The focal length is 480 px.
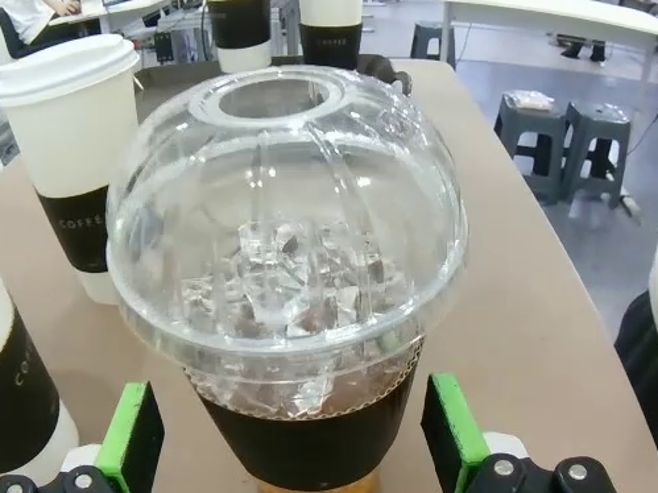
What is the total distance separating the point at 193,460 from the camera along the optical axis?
21.3 centimetres

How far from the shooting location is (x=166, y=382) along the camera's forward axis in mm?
252

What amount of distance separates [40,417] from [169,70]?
0.610m

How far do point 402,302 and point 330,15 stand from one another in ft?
1.657

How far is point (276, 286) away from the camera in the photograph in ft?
0.292

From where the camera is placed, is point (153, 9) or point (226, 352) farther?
point (153, 9)

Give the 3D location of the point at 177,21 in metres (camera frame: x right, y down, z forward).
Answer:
(-0.733, -1.075, 2.039)

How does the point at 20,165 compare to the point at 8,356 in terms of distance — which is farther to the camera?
the point at 20,165

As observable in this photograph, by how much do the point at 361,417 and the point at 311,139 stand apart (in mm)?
73

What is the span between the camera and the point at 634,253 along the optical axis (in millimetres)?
1654

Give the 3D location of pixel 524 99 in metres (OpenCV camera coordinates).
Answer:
(0.833, -0.629, 1.861)

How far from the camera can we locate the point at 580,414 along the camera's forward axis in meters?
0.221

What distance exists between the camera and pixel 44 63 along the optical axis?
0.198 meters

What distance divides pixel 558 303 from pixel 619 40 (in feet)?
5.730

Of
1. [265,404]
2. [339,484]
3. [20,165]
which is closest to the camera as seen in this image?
[265,404]

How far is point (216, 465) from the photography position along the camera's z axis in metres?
0.211

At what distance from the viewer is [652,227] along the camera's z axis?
1.789 meters

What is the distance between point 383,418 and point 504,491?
0.055 metres

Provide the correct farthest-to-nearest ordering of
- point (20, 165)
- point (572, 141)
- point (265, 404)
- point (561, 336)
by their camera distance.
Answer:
point (572, 141)
point (20, 165)
point (561, 336)
point (265, 404)

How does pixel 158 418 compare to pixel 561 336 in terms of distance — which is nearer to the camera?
pixel 158 418

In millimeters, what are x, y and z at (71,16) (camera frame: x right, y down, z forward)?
(-1295, -1145, 1953)

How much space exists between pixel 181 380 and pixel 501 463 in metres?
0.208

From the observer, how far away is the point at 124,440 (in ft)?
0.312
